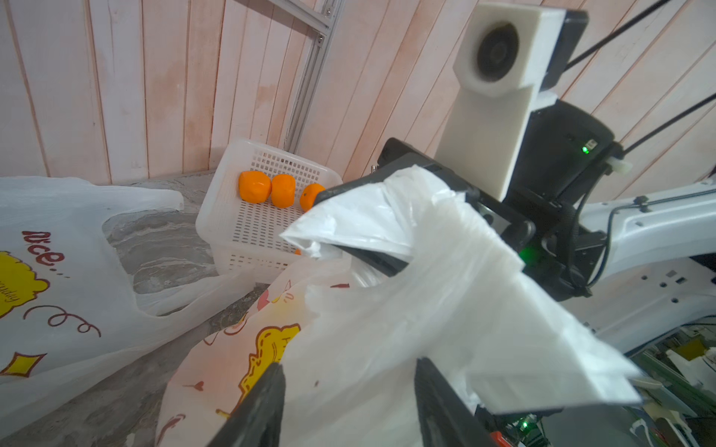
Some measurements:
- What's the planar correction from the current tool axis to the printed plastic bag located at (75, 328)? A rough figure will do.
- left 11in and down 4in
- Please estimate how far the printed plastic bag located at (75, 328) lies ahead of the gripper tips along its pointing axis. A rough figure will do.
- 5in
